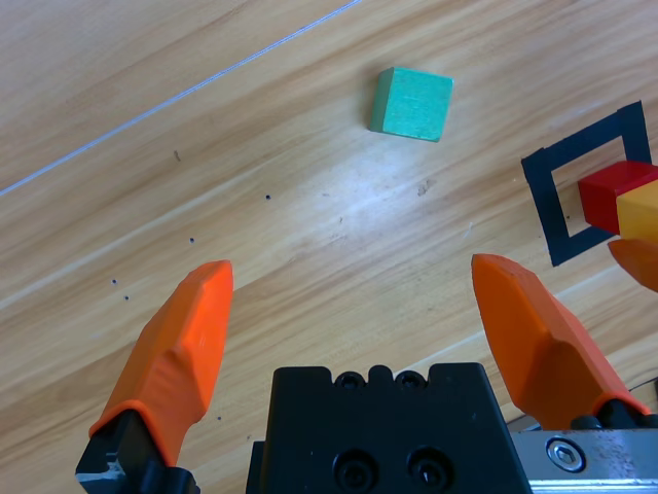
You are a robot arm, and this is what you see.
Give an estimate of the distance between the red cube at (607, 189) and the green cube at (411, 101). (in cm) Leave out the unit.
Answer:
16.9
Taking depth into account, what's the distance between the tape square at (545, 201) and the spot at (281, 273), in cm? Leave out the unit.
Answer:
22.4
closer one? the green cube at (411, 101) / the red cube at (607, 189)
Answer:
green cube
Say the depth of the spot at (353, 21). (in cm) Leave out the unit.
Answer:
27.3
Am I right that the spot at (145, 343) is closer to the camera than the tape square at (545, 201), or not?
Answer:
yes
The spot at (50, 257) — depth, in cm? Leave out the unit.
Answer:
30.1
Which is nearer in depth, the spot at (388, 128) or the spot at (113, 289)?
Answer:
spot at (388, 128)
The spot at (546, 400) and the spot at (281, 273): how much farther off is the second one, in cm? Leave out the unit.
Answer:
22.8
